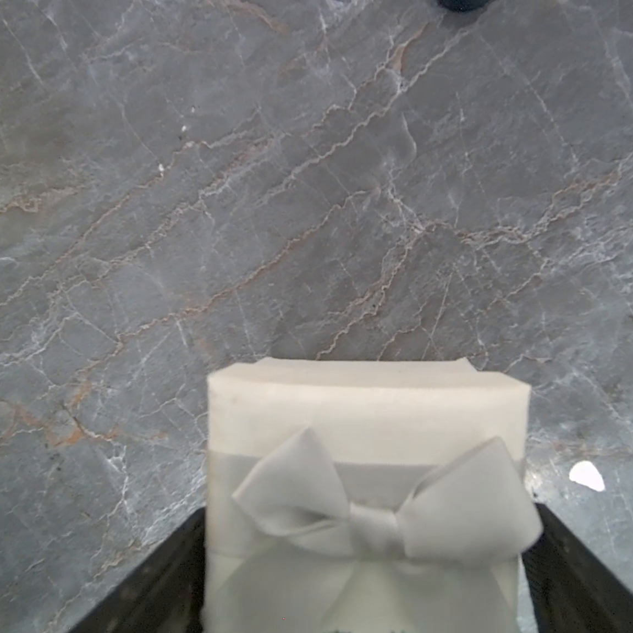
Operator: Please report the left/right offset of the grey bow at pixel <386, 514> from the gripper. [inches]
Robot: 0.2 inches right.
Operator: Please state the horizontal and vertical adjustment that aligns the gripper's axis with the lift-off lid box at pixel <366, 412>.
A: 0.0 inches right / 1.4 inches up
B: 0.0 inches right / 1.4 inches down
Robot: A
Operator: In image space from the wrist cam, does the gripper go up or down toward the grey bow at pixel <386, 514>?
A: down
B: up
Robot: B
